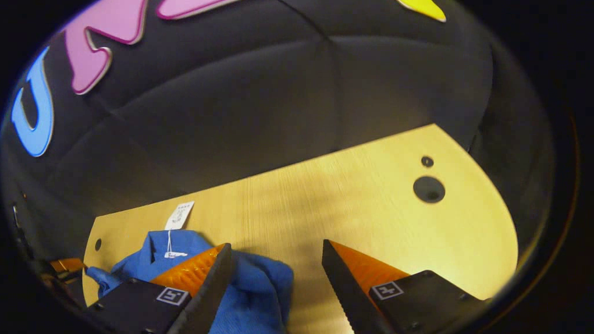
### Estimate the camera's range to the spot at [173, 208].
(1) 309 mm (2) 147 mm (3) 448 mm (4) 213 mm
(1)

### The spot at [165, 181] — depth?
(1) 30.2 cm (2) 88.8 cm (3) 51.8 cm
(1)

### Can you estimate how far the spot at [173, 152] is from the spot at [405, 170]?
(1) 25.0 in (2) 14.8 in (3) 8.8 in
(2)

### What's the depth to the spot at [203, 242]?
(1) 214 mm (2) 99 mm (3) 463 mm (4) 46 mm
(1)

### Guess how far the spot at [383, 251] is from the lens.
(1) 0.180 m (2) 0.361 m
(1)

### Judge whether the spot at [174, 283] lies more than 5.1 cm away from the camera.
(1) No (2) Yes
(2)

